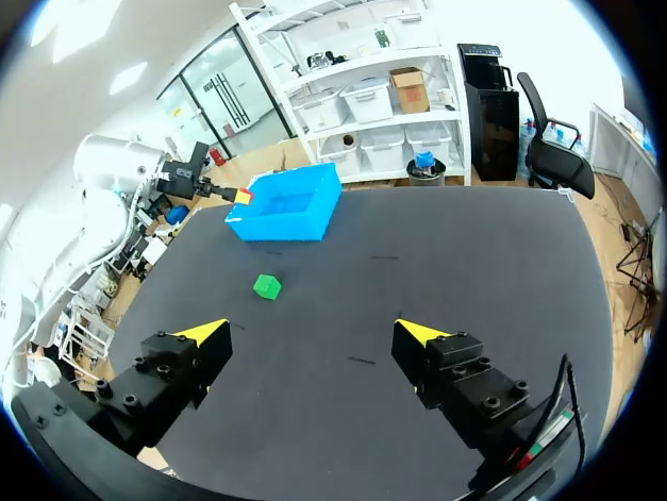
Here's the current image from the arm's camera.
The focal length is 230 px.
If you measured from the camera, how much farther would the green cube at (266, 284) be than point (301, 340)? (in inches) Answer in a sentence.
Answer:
Compared with point (301, 340), the green cube at (266, 284) is farther from the lens by 2.2 inches.
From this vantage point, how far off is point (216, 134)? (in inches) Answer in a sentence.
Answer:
Point (216, 134) lies at roughly 140.4 inches from the camera.
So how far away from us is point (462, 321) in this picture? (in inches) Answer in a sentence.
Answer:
In camera coordinates, point (462, 321) has a depth of 9.4 inches.
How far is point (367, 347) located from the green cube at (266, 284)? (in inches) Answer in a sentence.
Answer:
Going straight from point (367, 347) to the green cube at (266, 284) covers 7.4 inches.
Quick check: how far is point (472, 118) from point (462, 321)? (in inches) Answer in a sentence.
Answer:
Point (462, 321) lies at a distance from point (472, 118) of about 64.4 inches.
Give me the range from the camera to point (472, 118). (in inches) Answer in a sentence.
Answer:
From where the picture was taken, point (472, 118) is about 46.5 inches away.
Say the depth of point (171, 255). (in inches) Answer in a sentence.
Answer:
Relative to the camera, point (171, 255) sits at a depth of 24.2 inches.
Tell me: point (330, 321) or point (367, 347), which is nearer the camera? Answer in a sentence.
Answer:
In the depth comparison of point (330, 321) and point (367, 347), the closer one is point (367, 347).
